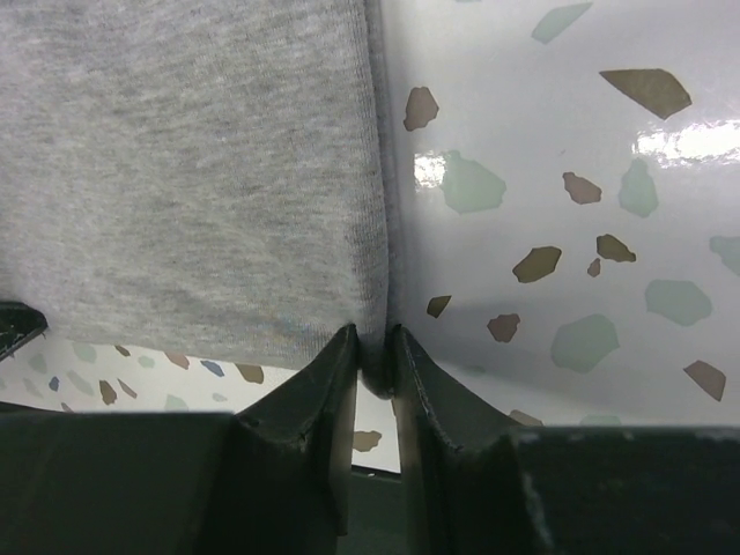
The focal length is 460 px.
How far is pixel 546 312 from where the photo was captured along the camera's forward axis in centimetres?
12.9

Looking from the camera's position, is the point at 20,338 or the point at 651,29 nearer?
the point at 651,29

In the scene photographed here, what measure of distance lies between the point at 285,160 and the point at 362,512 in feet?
0.524

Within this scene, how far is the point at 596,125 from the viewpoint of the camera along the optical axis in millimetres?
102

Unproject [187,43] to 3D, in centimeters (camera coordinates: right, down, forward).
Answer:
(-5.1, -6.4, 11.9)

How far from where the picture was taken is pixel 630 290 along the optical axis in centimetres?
11.7

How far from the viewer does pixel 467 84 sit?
0.355ft

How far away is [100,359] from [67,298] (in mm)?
53

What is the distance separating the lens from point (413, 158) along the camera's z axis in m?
0.122

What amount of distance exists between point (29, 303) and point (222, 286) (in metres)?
0.117

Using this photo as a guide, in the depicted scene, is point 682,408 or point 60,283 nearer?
point 682,408

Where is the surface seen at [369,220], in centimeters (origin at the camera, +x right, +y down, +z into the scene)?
(-0.3, -1.8, 12.4)

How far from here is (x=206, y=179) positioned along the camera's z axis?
137 mm

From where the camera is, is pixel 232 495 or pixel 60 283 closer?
pixel 232 495

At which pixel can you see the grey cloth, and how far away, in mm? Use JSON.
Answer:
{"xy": [186, 162], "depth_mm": 137}

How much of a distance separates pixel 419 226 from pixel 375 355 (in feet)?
0.145

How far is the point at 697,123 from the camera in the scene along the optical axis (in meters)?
0.095

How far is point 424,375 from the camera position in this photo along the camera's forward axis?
101 mm
